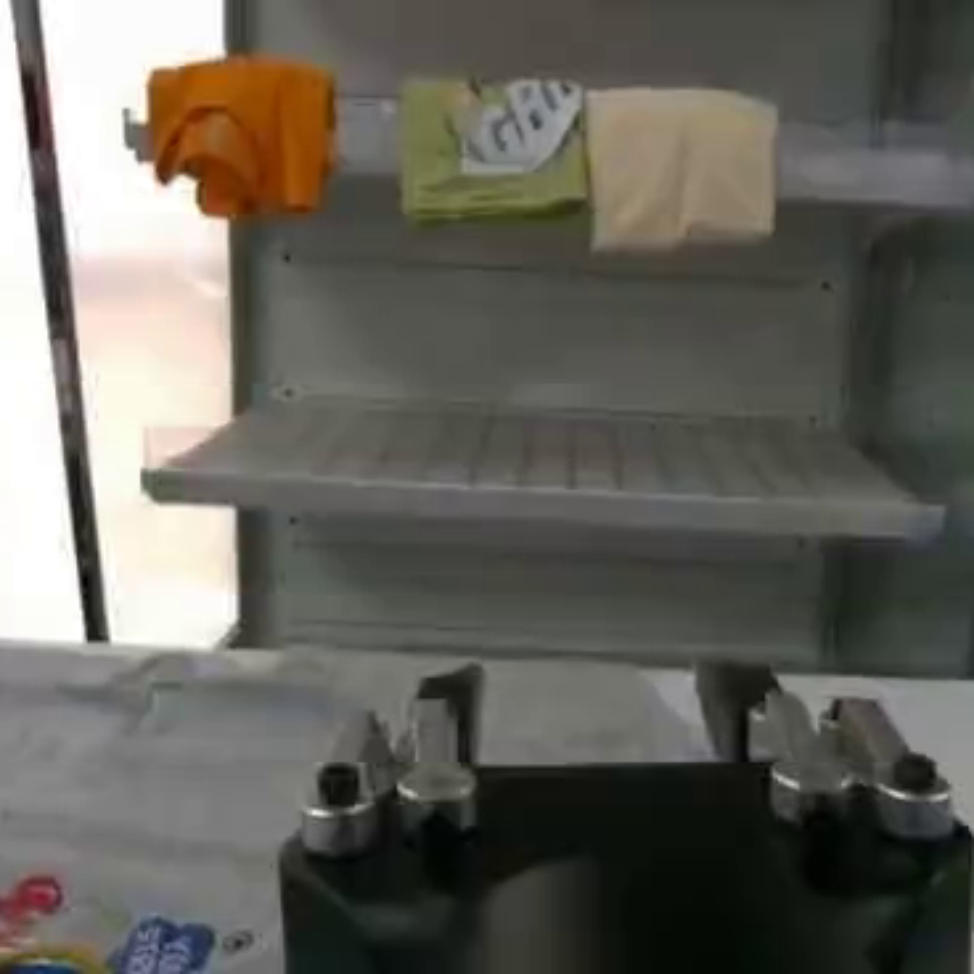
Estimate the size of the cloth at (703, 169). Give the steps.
Actual span ~ 18.6 cm
Edges: (591, 169), (774, 169)
Span in pixels = 774 - 591 = 183 px
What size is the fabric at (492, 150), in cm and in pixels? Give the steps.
Actual span ~ 18.1 cm
Edges: (403, 150), (583, 150)
Span in pixels = 583 - 403 = 180 px
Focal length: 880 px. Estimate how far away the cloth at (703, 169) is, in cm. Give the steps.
Distance from the camera = focal length * actual span / span in pixels = 880 * 18.6 / 183 = 89.4 cm
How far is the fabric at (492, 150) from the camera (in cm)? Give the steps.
Distance from the camera = focal length * actual span / span in pixels = 880 * 18.1 / 180 = 88.5 cm
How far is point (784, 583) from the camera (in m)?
1.364
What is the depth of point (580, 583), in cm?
136.8
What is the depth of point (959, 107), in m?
1.025
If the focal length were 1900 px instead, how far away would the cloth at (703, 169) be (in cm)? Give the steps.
Distance from the camera = focal length * actual span / span in pixels = 1900 * 18.6 / 183 = 193.1 cm
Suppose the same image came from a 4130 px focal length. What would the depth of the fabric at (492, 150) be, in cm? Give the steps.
Distance from the camera = focal length * actual span / span in pixels = 4130 * 18.1 / 180 = 415.3 cm
